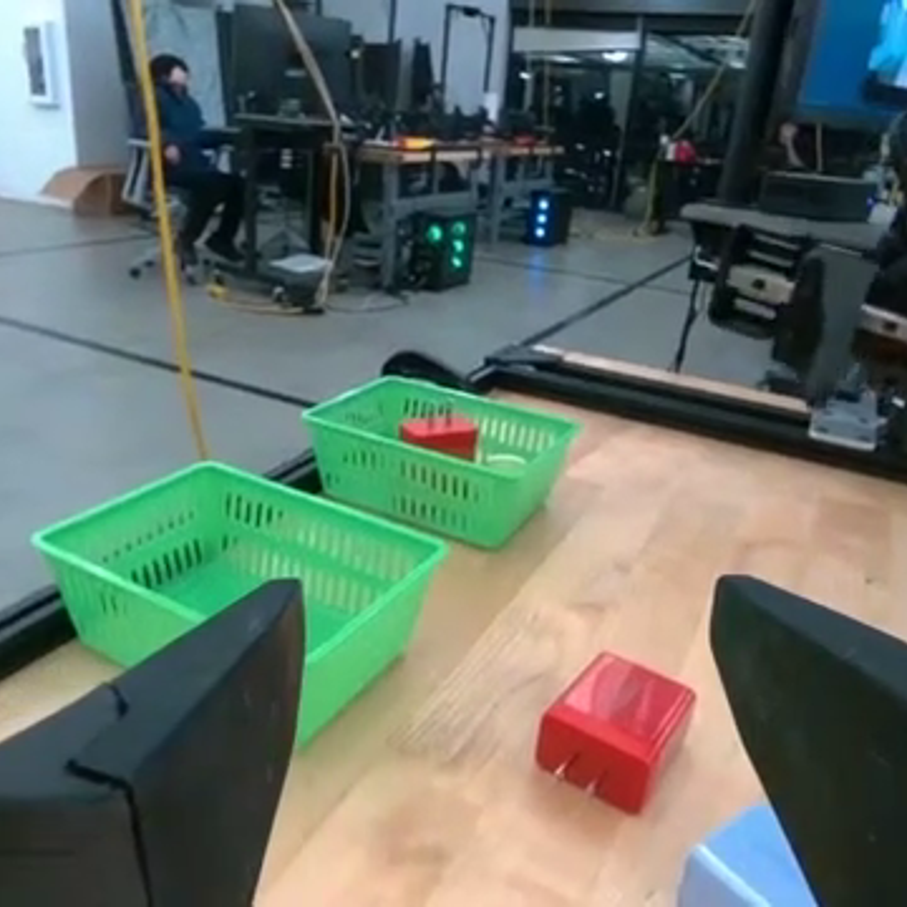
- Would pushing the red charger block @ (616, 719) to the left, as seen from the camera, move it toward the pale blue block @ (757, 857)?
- No
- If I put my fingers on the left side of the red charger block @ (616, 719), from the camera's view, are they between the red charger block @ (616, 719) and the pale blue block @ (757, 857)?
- No
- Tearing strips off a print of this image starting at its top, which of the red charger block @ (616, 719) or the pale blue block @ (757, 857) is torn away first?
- The red charger block
